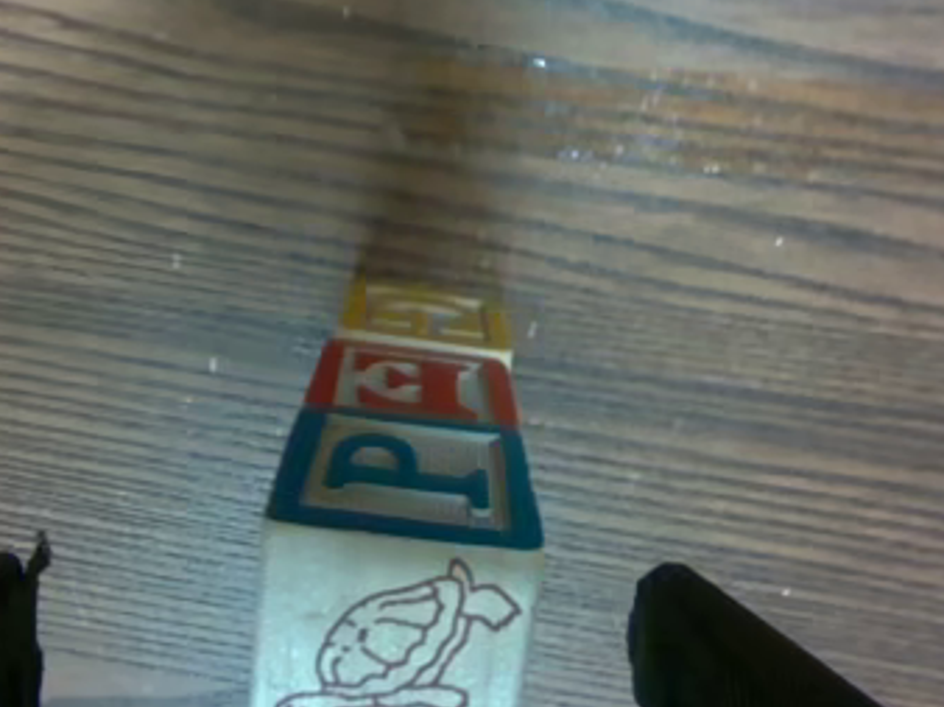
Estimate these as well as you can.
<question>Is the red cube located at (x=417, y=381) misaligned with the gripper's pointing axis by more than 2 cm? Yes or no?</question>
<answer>No</answer>
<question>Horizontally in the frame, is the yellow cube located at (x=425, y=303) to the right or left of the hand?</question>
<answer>Right</answer>
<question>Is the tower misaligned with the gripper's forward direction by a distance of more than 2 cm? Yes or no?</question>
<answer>No</answer>
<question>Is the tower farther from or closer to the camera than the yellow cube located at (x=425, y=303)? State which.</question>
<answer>Closer</answer>
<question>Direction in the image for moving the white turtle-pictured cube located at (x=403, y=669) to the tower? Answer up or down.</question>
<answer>Up</answer>
